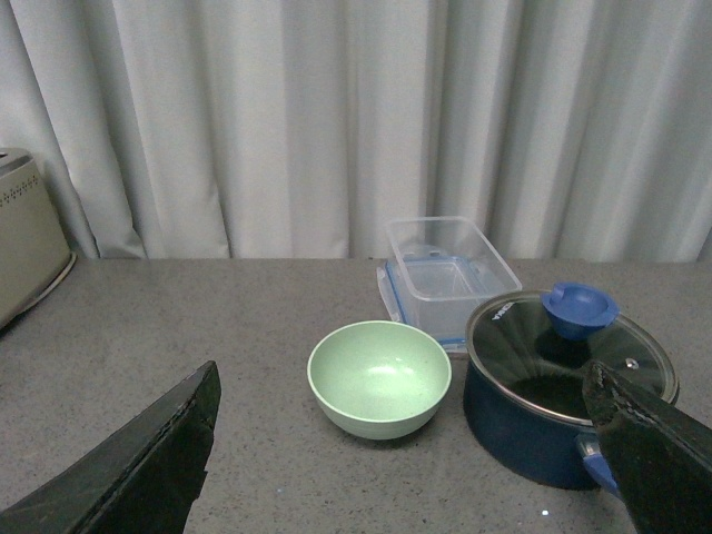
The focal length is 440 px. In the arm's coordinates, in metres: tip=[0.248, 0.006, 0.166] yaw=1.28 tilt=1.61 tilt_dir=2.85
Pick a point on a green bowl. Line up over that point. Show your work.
Green bowl: at (379, 379)
Spot straight below the gripper: below the picture
Offset right in the picture ≈ 0.008 m
Offset up in the picture ≈ 0.280 m
Picture right, in the arm's axes = (cos(yaw), sin(yaw)) = (cos(1.28), sin(1.28)) = (0.287, 0.958)
Picture up, in the arm's axes = (-sin(yaw), cos(yaw)) = (-0.958, 0.287)
Move = offset right · picture right + offset up · picture up = 0.008 · (0.287, 0.958) + 0.280 · (-0.958, 0.287) = (-0.266, 0.088) m
Goal = tip + move = (0.248, 0.006) + (-0.266, 0.088) = (-0.018, 0.094) m
Length of the move = √((-0.266)² + 0.088²) = 0.280 m
Lined up before moving (within 0.02 m)? 0.280 ≥ 0.02, so no
